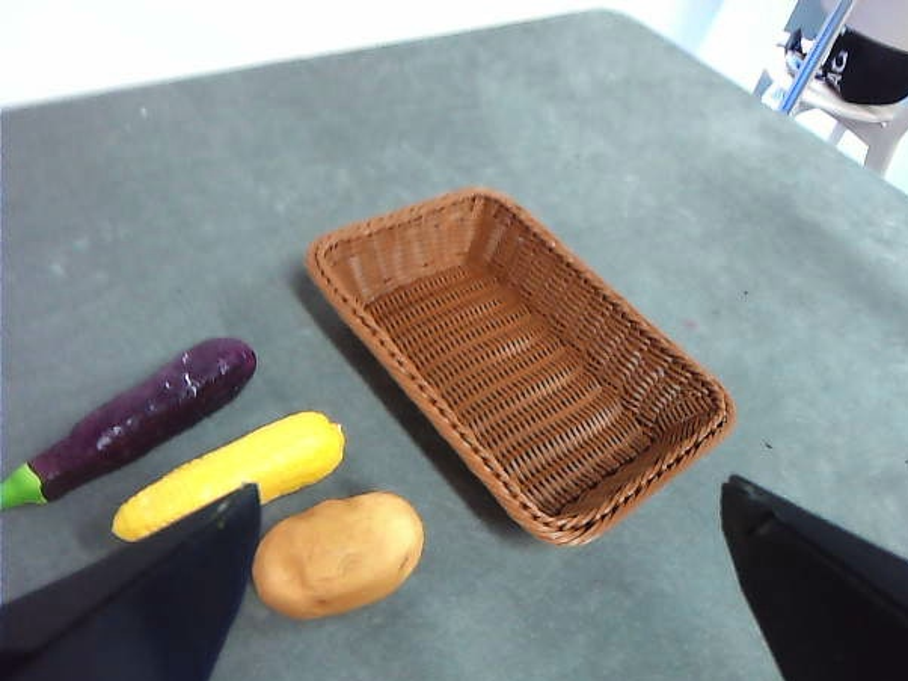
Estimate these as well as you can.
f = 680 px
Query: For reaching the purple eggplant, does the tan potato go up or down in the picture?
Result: up
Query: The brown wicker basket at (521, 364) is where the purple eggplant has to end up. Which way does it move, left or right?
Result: right
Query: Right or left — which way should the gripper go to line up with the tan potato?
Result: left
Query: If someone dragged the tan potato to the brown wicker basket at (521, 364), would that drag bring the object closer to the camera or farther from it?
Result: farther
